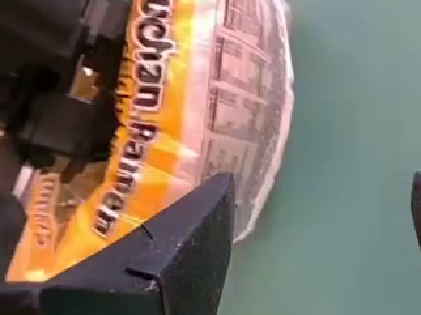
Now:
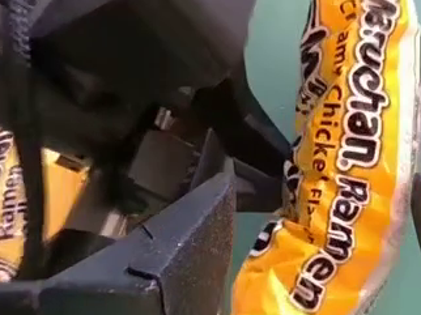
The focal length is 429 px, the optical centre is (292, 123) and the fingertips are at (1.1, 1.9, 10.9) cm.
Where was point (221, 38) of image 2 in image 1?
[51, 11]
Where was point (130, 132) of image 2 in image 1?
[25, 98]
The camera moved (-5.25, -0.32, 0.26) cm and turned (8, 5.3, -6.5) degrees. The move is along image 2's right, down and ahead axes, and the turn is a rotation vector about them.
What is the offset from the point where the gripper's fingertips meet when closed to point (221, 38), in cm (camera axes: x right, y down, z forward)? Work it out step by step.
In image 1: (51, 11)
Lens distortion: small
Without the rotation = (51, 11) rotated by (-8, -5.3, 6.5) degrees = (16, 39)
Disparity in x = 16 - 221 = -205 px
Pixels from centre = 16 - 292 = -276 px
Depth = (focal length · move right - pixels from centre · move ahead) / disparity = (429 · (-5.25) - (-276) · 0.26) / (-205) = (-2252.25 - (-71.76)) / (-205) = -2180.49 / (-205) = 10.6 cm
Right of the camera = (x - centre x) · depth / focal length = (221 - 292) · 10.6 / 429 = -1.8 cm
Down from the camera = (y - centre y) · depth / focal length = (38 - 123) · 10.6 / 429 = -2.1 cm
Offset = (right, down, depth) - fingertips = (-1.8, -2.1, 10.6) - (1.1, 1.9, 10.9) = (-2.9, -4.0, -0.3) cm
Between the fingers? no
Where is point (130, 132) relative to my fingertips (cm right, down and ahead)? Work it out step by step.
In image 1: (25, 98)
Lens distortion: small
Without the rotation = (25, 98) rotated by (-8, -5.3, 6.5) degrees = (-31, 124)
Disparity in x = -31 - 130 = -161 px
Pixels from centre = -31 - 292 = -323 px
Depth = (focal length · move right - pixels from centre · move ahead) / disparity = (429 · (-5.25) - (-323) · 0.26) / (-161) = (-2252.25 - (-83.98)) / (-161) = -2168.27 / (-161) = 13.5 cm
Right of the camera = (x - centre x) · depth / focal length = (130 - 292) · 13.5 / 429 = -5.1 cm
Down from the camera = (y - centre y) · depth / focal length = (132 - 123) · 13.5 / 429 = 0.3 cm
Offset = (right, down, depth) - fingertips = (-5.1, 0.3, 13.5) - (1.1, 1.9, 10.9) = (-6.2, -1.6, 2.6) cm
Between the fingers? no
